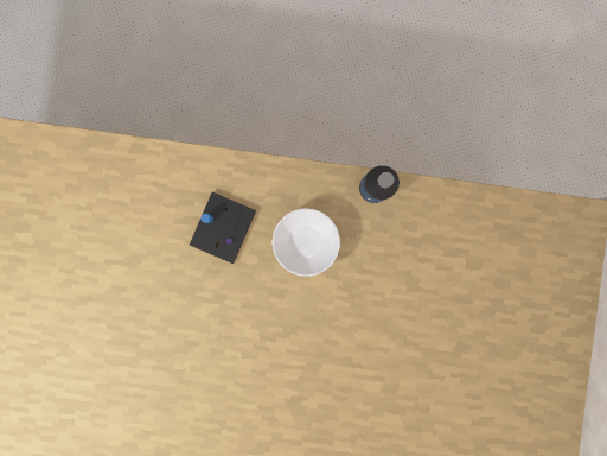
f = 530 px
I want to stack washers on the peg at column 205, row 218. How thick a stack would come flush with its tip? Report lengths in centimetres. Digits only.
4.1
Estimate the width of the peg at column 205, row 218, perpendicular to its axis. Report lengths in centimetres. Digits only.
2.0
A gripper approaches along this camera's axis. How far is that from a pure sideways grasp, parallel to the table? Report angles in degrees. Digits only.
89
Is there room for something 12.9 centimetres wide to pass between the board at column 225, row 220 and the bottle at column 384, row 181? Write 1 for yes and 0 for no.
1
